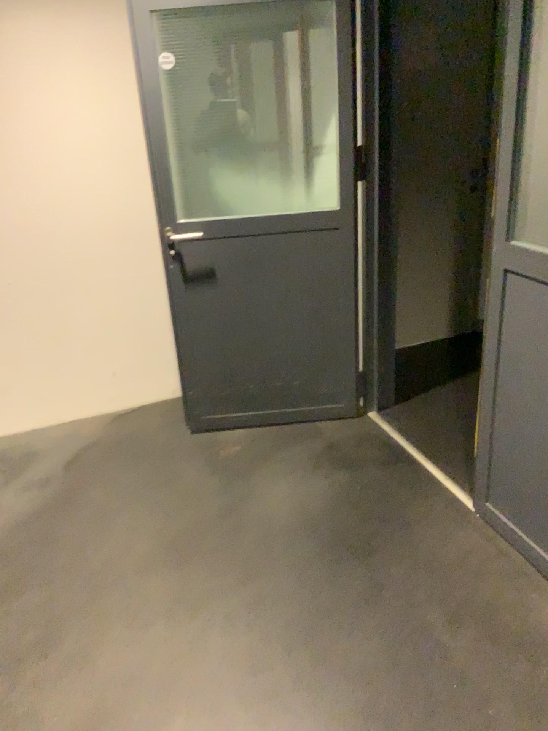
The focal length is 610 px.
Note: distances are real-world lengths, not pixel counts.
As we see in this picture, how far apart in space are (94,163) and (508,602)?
2.52 metres

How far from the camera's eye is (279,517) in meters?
2.40

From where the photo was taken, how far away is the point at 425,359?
12.1ft

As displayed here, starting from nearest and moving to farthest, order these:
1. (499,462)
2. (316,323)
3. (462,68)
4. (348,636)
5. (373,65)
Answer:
(348,636)
(499,462)
(373,65)
(316,323)
(462,68)

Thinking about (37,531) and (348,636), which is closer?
(348,636)

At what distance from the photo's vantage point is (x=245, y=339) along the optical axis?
287 cm

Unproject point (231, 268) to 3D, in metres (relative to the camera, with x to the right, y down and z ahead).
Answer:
(-0.19, -0.40, 2.73)

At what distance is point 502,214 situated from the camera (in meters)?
1.83

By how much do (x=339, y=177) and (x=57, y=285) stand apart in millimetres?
1481

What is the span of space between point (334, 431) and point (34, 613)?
155 centimetres

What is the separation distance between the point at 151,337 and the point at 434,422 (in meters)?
1.55

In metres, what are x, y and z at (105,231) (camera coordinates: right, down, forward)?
(-0.83, -0.63, 3.03)

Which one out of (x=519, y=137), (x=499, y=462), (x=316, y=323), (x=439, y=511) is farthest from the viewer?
(x=316, y=323)

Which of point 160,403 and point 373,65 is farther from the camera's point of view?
point 160,403

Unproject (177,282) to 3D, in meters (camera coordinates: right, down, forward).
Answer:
(-0.43, -0.34, 2.74)

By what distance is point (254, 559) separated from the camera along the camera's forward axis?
218 centimetres

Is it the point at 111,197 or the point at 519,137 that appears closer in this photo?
the point at 519,137

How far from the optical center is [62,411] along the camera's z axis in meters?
3.26

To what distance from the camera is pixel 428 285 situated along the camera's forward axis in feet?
12.6

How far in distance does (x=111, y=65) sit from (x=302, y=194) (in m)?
1.07

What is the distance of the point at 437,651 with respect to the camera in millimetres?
1767

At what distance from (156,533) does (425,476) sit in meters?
1.13

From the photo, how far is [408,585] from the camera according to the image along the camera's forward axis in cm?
201
